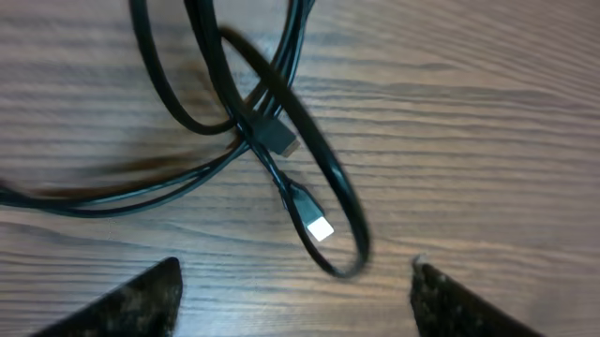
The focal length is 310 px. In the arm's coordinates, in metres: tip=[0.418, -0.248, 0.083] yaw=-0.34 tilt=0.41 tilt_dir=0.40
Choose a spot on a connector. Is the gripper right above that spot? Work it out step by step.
Connector: at (311, 212)
Where the gripper would land: (253, 199)
Gap right in the image ≈ 0.035 m
Gap up in the image ≈ -0.009 m
Image right, in the arm's axes = (cos(yaw), sin(yaw)) = (cos(-0.34), sin(-0.34)) = (0.943, -0.333)
Image up, in the arm's axes = (-sin(yaw), cos(yaw)) = (0.333, 0.943)
Move = gap right × image right + gap up × image up = 0.035 × (0.943, -0.333) + (-0.009) × (0.333, 0.943) = (0.030, -0.020) m
New position = tip + move = (0.418, -0.248) + (0.030, -0.020) = (0.448, -0.268) m
Distance to move = √(0.030² + (-0.020)²) = 0.036 m
Lined up (within 0.02 m)? 0.036 ≥ 0.02, so no
